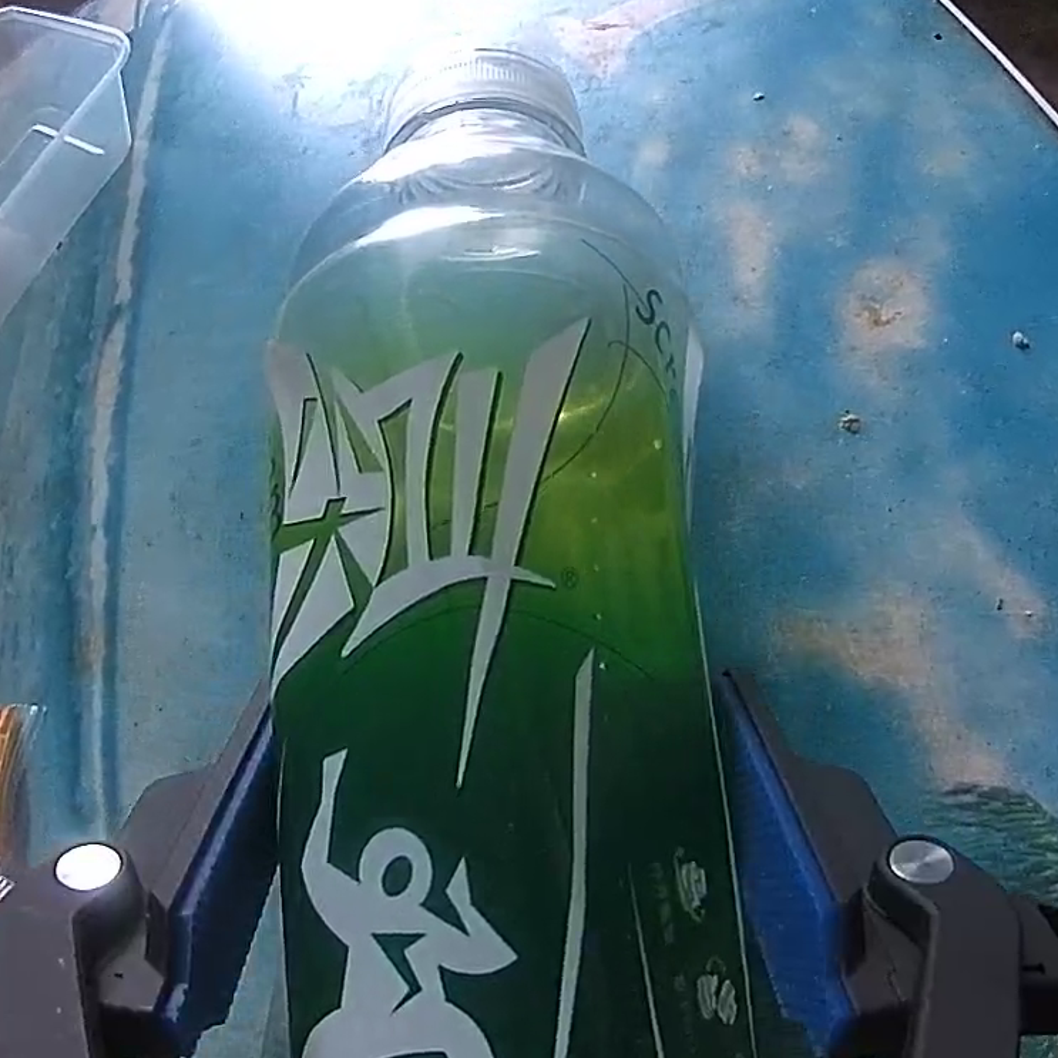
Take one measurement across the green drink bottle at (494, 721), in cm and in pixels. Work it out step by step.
Real size ~ 5.3 cm
Endpoints: (275, 721), (712, 721)
Size in pixels = 712 - 275 = 437 px
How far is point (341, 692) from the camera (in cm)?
10.0
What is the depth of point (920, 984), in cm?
6.0
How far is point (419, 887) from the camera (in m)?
0.087
